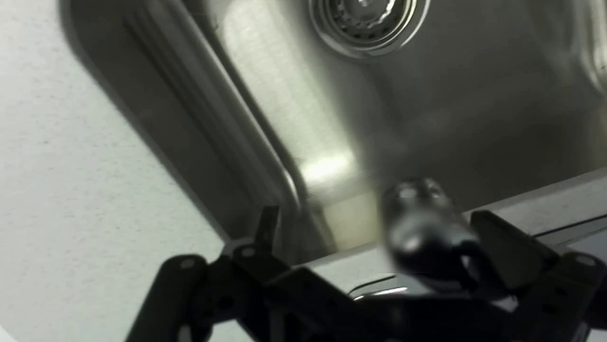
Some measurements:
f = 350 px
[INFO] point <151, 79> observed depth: 11.6 in
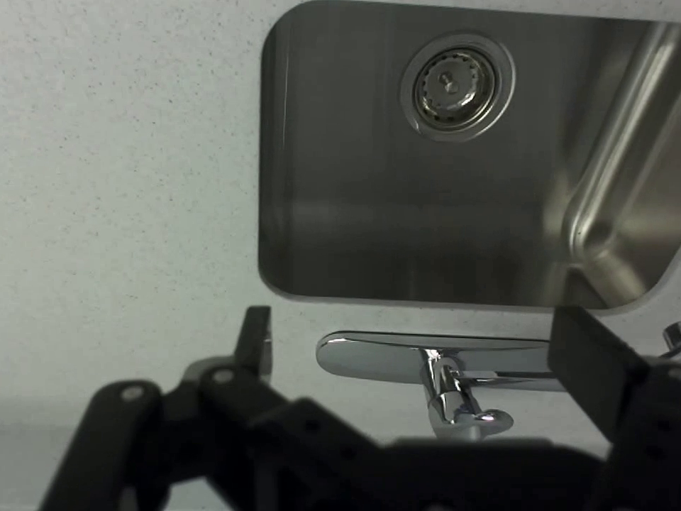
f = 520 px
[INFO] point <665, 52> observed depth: 19.7 in
